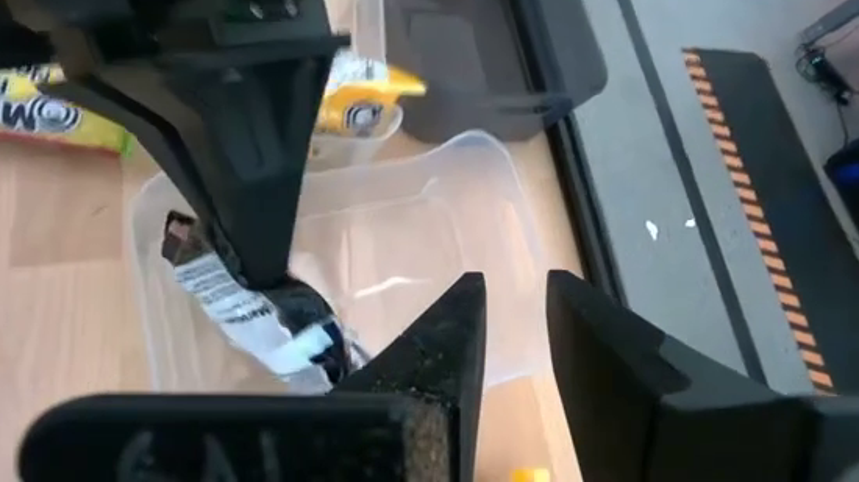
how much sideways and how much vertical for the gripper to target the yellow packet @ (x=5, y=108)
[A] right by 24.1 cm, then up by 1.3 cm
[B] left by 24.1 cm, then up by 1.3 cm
[B] left by 24.1 cm, then up by 1.3 cm
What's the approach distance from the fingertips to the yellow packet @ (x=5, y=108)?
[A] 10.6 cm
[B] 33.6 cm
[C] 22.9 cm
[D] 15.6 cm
[D] 15.6 cm
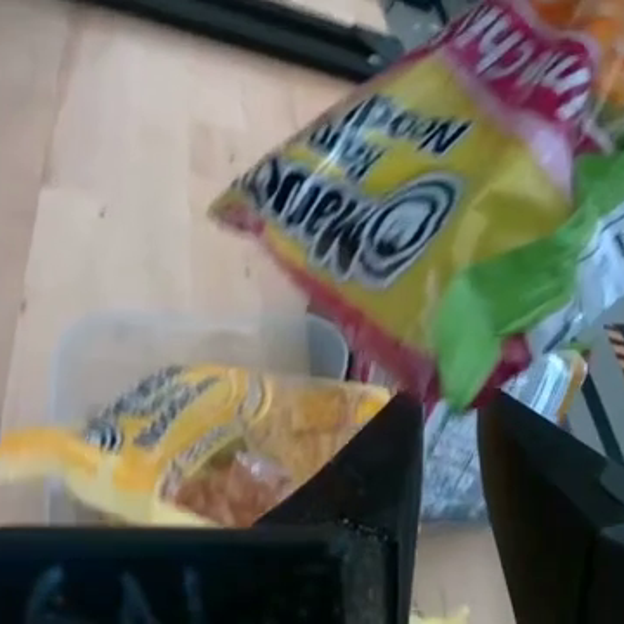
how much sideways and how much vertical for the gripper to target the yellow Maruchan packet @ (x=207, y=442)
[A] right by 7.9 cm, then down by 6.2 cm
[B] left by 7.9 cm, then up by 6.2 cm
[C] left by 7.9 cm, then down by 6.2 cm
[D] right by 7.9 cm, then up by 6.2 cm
[C] left by 7.9 cm, then down by 6.2 cm
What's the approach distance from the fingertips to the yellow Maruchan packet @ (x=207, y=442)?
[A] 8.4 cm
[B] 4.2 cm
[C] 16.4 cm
[A] 8.4 cm
